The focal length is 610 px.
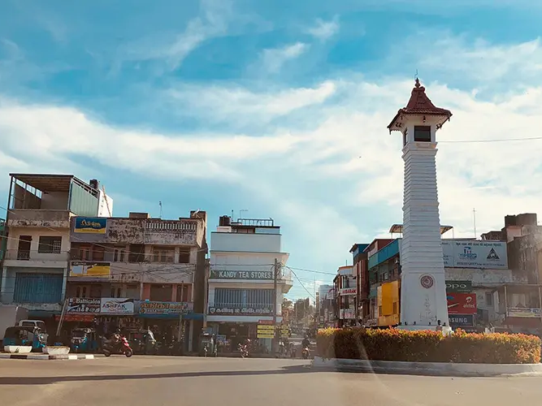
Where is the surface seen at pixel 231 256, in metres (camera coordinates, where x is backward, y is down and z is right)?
(-53.29, 4.62, -3.46)

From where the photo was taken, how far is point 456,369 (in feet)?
70.2

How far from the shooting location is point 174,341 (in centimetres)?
4699

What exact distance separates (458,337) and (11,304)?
123ft

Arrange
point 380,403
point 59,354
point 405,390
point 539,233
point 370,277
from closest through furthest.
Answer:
point 380,403, point 405,390, point 59,354, point 539,233, point 370,277

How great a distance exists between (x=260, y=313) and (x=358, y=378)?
32.9 metres

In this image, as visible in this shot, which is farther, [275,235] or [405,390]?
[275,235]

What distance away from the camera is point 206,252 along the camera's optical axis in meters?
56.1

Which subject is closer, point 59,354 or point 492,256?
point 59,354

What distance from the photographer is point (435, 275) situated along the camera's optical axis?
2651 cm

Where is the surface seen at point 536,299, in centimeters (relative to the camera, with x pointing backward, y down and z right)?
(-4427, 692, 1910)

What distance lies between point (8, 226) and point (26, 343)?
15.7 m

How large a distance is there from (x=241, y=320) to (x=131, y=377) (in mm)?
33476

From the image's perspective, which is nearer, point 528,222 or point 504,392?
point 504,392

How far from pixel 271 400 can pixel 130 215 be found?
45.7 meters

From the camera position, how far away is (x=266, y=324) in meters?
49.4

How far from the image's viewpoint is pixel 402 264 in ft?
90.1

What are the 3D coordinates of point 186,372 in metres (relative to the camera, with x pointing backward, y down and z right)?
(-19.28, 5.32, -2.66)

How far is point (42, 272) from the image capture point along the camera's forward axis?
4923 cm

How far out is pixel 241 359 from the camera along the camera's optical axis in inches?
1342

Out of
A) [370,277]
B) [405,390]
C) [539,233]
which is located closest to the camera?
[405,390]

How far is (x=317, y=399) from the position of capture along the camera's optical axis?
12.6 meters

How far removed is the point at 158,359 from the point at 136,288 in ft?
68.3
